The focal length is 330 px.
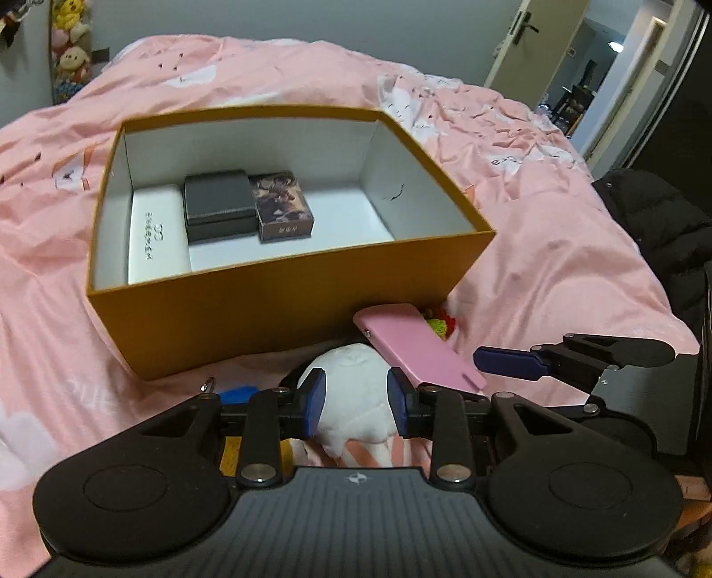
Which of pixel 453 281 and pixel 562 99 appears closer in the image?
pixel 453 281

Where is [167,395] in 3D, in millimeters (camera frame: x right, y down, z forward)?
(-141, 74, 211)

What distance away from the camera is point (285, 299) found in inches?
8.13

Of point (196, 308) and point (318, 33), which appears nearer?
point (196, 308)

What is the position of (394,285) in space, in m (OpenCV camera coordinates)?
(0.029, -0.009, 0.256)

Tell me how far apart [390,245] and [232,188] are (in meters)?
0.206

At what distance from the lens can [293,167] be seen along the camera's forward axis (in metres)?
0.370

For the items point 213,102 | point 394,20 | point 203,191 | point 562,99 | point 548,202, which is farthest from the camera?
point 562,99

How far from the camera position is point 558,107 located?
3.312 meters

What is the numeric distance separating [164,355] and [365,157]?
33.3 cm

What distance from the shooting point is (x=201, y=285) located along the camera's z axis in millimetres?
161

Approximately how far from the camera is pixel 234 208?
30.4cm

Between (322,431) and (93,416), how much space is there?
0.157m

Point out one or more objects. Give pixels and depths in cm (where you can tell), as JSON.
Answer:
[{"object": "white box", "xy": [155, 240], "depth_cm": 25.9}, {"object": "pink flat case", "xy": [413, 346], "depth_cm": 24.5}, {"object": "picture-printed box", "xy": [281, 205], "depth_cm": 33.6}, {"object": "black jacket", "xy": [654, 231]}, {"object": "open orange box", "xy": [276, 307], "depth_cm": 21.0}, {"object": "door", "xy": [534, 39], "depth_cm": 135.6}]

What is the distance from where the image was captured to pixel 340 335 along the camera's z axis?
0.287 meters

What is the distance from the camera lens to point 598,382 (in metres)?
0.129

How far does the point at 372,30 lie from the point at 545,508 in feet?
6.874

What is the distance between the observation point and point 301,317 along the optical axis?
0.768 ft
